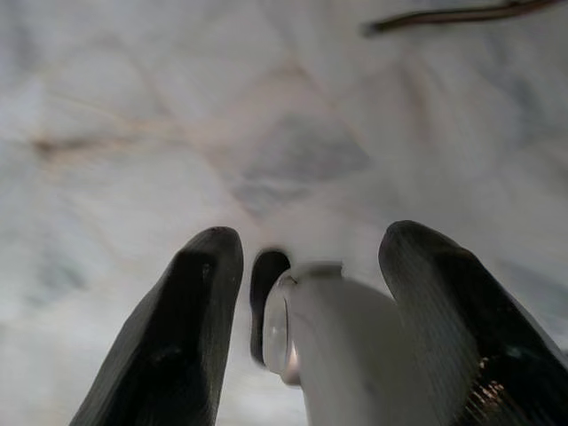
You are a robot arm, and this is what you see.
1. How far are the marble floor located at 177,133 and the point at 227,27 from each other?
268mm.
